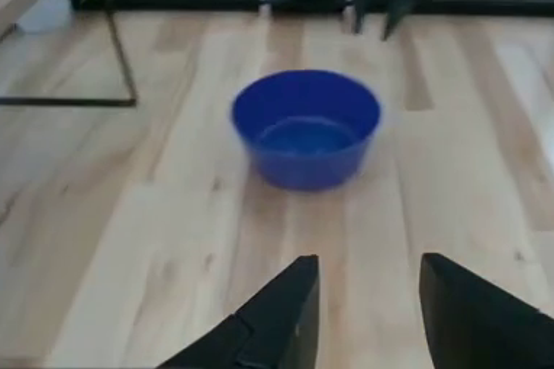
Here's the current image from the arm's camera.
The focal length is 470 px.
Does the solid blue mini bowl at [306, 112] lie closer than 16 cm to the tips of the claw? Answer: No
